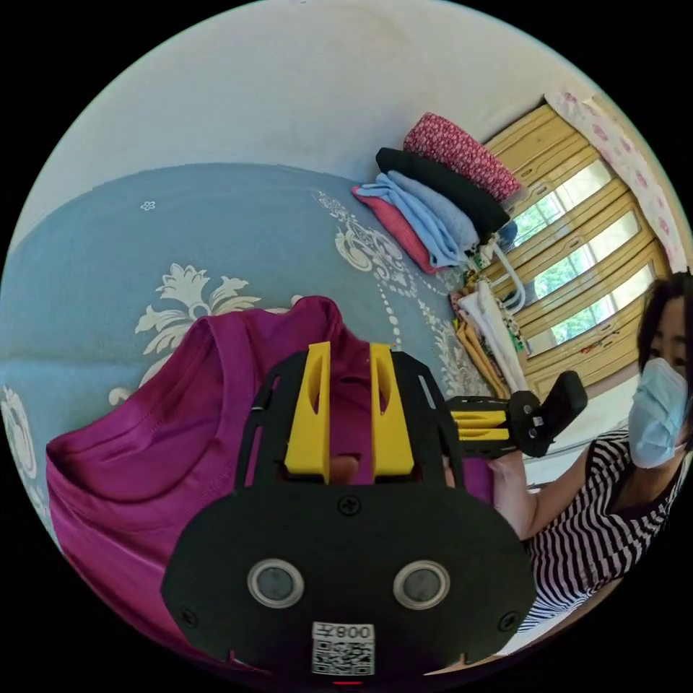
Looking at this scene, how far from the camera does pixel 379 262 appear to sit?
1.671 ft

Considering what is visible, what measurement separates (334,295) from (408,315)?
8.30 inches

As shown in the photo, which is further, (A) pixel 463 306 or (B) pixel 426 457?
(A) pixel 463 306

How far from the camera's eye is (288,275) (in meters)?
0.317

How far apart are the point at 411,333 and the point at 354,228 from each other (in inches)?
13.40

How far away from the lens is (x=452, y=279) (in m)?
0.878

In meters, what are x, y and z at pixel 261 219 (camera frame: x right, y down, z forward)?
(-0.178, -0.265, 0.325)

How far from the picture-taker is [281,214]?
1.186 ft

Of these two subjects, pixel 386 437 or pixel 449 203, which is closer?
pixel 386 437

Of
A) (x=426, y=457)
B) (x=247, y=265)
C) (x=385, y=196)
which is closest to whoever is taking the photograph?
(x=426, y=457)

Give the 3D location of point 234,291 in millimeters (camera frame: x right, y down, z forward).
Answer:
(-165, -87, 249)

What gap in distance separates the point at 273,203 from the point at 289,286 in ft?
0.803

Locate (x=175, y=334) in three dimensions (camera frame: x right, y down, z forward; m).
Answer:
(-0.208, -0.022, 0.184)

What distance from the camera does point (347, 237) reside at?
0.468 meters

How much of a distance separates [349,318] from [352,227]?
0.328 metres

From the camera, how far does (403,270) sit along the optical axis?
1.903 ft

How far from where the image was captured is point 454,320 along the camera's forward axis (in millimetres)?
641

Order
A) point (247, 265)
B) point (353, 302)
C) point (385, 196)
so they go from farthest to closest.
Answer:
point (385, 196), point (353, 302), point (247, 265)

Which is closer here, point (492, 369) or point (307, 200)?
point (307, 200)

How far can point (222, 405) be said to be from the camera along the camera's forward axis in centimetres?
18.7

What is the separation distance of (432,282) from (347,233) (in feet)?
1.233

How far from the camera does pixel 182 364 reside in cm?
17.2

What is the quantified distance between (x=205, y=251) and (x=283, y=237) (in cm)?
15.5
